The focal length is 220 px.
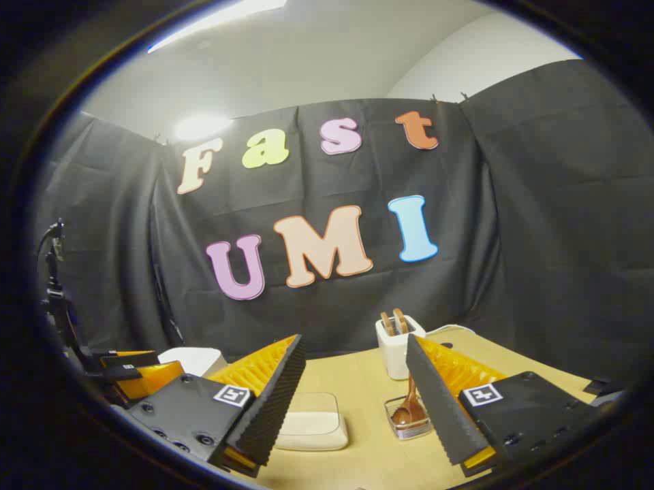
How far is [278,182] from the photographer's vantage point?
92.6 centimetres

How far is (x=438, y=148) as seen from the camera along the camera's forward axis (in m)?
0.928

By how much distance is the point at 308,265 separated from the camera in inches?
35.21

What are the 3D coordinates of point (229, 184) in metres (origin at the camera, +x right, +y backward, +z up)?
(-0.478, -0.939, 0.329)

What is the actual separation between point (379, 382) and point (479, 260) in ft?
2.358

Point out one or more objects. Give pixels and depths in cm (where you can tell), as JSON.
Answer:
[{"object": "small chopstick holder", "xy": [407, 422]}, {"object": "white toaster", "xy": [399, 348], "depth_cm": 48.4}]

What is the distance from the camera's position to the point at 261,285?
892 millimetres

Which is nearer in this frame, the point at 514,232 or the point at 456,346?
the point at 456,346

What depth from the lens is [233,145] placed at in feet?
3.190

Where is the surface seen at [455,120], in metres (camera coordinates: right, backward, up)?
(0.723, -0.926, 0.868)

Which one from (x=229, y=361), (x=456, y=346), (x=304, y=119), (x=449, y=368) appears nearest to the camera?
(x=449, y=368)

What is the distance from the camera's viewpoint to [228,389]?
6.5 cm

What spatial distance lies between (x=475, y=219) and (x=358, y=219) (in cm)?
55.7

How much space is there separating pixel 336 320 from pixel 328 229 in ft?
1.428

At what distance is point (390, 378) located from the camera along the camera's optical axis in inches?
20.50

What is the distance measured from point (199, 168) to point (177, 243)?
0.457 m

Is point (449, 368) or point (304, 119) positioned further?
point (304, 119)

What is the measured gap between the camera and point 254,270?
89.7 centimetres
